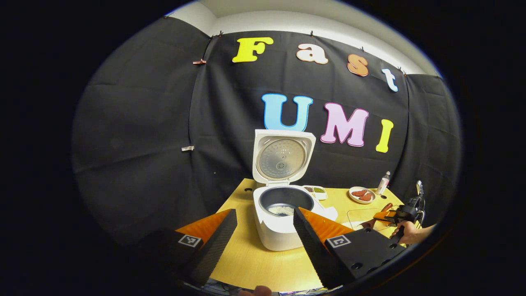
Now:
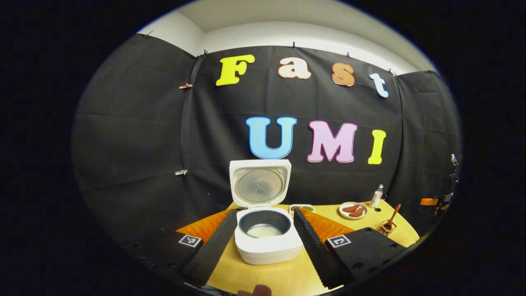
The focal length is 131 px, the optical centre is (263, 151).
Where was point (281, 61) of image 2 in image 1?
[299, 46]
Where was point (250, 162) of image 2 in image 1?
[276, 131]
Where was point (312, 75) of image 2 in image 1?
[329, 61]
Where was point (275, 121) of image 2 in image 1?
[292, 99]
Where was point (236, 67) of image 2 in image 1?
[254, 47]
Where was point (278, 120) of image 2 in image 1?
[295, 98]
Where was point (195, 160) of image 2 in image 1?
[204, 135]
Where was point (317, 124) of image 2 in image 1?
[332, 106]
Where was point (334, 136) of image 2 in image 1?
[347, 120]
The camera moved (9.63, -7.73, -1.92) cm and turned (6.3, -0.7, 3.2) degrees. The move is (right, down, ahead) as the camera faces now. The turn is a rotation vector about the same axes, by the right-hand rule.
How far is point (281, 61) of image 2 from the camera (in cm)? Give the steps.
Same point in image 1: (299, 46)
Lens distortion: too large to triangulate
Depth by eye: about 74.0 cm
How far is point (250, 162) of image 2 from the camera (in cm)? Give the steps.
Same point in image 1: (276, 131)
Lens distortion: small
With the camera's turn undone = (276, 131) rotated by (-6.3, 0.7, -3.2) degrees = (277, 145)
Parallax in x = 277 - 250 = 27 px
Pixels from centre = 277 - 263 = 14 px
Depth = (focal length * move right - pixels from centre * move ahead) / parallax = (131 * 9.63 - 14 * (-1.92)) / 27 = (1261.53 - (-26.88)) / 27 = 1288.41 / 27 = 47.7 cm
